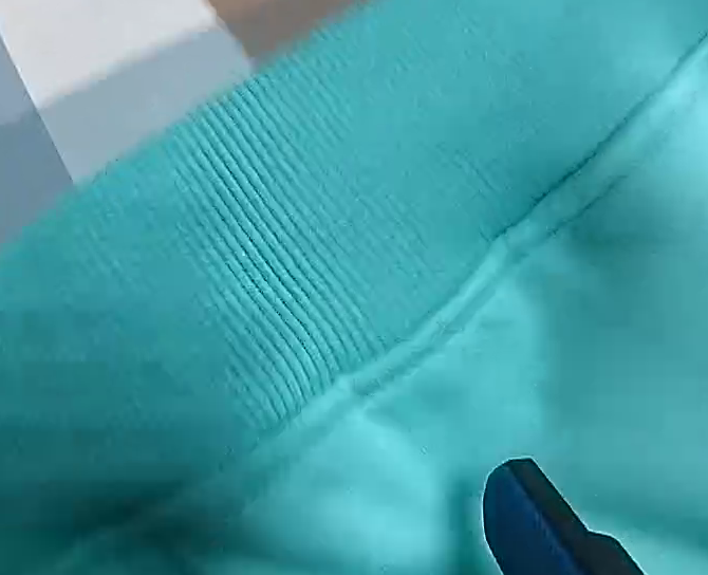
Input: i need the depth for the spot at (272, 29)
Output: 0.178 metres
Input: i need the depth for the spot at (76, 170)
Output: 0.157 metres
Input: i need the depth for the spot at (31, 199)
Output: 0.153 metres
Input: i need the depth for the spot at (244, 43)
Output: 0.175 metres
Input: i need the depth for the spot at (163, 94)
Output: 0.166 metres
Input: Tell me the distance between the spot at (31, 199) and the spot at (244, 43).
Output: 0.075 metres
